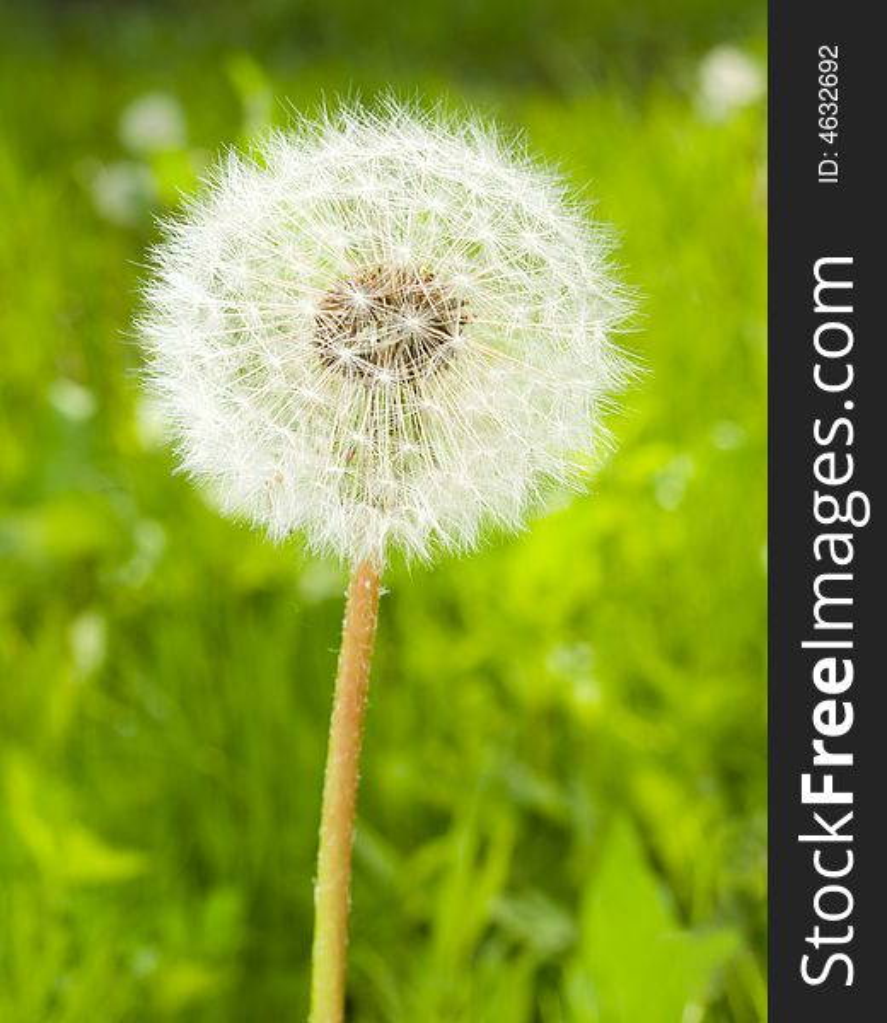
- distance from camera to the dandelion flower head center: 196 mm
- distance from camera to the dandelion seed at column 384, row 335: 195 mm
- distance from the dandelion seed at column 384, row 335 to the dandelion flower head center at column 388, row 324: 1 mm
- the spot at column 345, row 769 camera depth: 198 mm
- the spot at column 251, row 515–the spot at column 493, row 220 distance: 37 mm
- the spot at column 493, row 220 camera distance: 215 mm
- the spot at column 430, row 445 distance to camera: 202 mm
